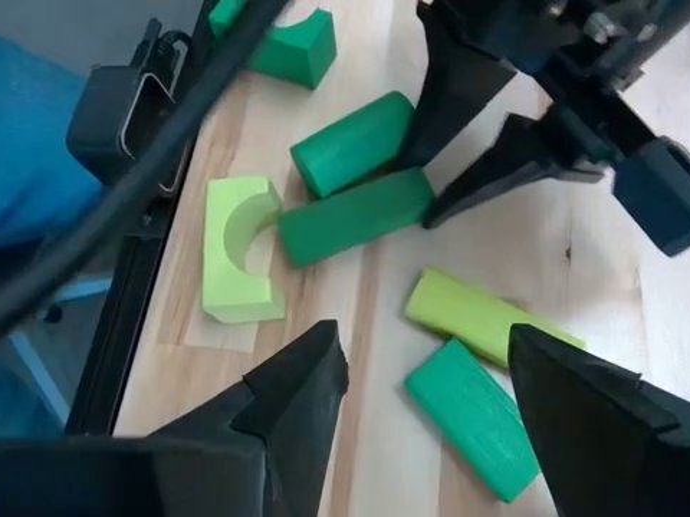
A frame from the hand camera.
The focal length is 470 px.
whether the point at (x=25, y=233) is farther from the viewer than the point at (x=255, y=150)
yes

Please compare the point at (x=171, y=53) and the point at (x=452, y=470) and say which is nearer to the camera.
the point at (x=452, y=470)

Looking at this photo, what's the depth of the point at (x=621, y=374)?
3 inches

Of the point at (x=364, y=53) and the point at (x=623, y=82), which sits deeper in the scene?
the point at (x=364, y=53)

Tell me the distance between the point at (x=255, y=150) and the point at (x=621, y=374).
9 inches

